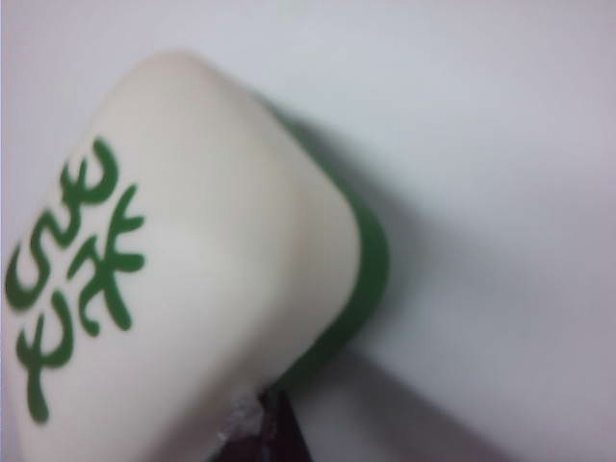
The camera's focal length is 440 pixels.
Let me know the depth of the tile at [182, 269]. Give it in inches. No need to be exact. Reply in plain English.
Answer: The tile at [182, 269] has a depth from the camera of 3 in.
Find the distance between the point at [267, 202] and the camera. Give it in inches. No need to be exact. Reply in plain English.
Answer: Relative to the camera, the point at [267, 202] sits at a depth of 4 in.
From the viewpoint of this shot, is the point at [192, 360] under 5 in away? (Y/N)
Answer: Y.
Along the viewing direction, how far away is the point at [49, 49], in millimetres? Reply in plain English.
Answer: The point at [49, 49] lies at roughly 230 mm from the camera.
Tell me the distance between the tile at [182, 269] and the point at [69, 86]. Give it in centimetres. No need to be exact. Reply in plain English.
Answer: The point at [69, 86] lies at a distance from the tile at [182, 269] of about 18 cm.
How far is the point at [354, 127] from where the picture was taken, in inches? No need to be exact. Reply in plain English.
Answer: From the viewpoint of this photo, the point at [354, 127] is 6 in away.
